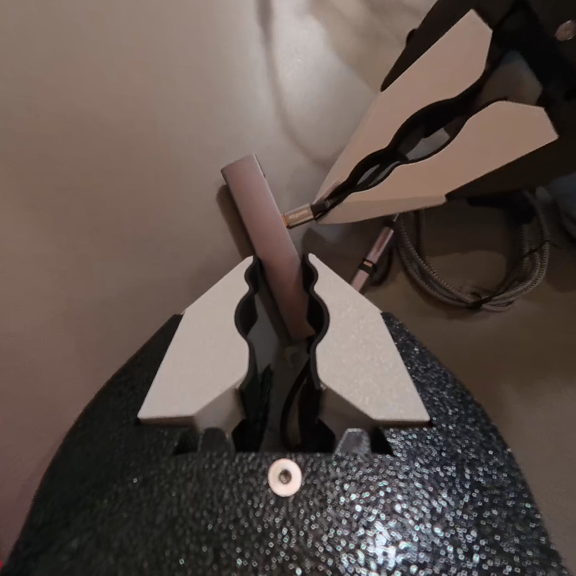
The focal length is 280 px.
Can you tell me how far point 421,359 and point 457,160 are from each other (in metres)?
0.093

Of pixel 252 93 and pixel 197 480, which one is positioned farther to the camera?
pixel 252 93

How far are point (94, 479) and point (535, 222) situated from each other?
28.3 centimetres

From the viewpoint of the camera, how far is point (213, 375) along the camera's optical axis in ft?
0.238

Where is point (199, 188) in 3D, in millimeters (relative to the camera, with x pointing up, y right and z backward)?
(57, -52, -157)

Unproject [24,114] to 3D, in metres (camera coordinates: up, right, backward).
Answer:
(0.093, -0.142, -0.144)

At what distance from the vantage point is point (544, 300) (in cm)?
19.6

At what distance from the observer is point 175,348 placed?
79mm

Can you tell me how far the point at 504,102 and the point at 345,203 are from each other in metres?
0.071

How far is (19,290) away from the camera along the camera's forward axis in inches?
4.97

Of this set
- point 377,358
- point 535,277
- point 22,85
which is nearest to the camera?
point 377,358

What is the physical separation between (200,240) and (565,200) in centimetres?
24.9

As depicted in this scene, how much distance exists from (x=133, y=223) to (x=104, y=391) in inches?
4.13

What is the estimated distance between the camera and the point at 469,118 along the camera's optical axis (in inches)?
4.61

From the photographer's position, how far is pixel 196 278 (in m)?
0.146

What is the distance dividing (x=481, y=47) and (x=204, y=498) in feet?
0.571

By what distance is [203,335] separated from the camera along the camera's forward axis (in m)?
0.084

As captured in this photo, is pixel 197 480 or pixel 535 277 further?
pixel 535 277

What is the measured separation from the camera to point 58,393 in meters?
0.121

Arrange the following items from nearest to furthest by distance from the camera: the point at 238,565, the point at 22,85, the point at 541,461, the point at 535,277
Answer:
the point at 238,565 < the point at 22,85 < the point at 541,461 < the point at 535,277

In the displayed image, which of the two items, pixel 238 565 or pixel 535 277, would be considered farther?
pixel 535 277

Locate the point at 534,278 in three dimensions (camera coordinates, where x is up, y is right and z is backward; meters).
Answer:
(0.007, 0.169, -0.194)

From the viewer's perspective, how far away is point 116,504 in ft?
0.150
